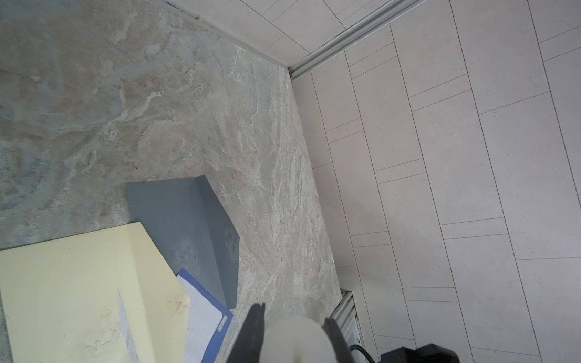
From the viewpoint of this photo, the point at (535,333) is 544 mm away.
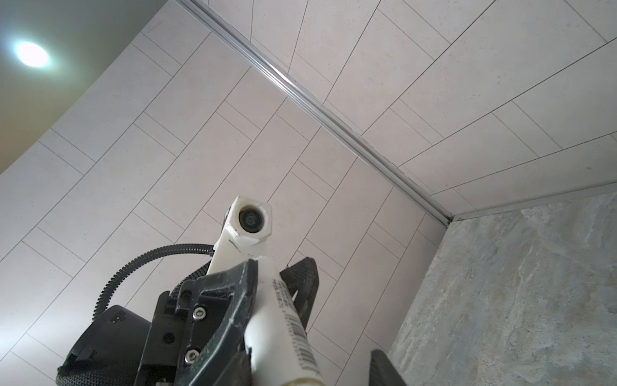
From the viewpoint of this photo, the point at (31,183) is 605 mm away.
